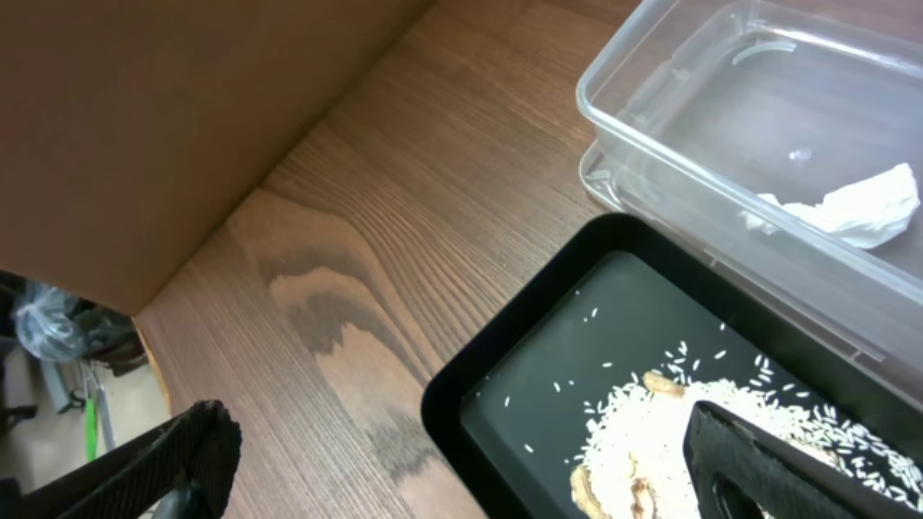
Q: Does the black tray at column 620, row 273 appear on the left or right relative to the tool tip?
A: Right!
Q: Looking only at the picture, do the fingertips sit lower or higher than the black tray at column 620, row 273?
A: The fingertips are lower in the picture.
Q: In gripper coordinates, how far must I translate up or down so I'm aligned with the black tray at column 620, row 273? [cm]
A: Move 7.6 cm down.
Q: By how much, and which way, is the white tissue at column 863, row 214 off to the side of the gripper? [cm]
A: 21.6 cm to the right or so.
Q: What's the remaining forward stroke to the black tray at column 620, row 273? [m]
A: It's 0.213 m.
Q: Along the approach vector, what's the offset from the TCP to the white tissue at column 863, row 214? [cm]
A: I'd say 16.4 cm.
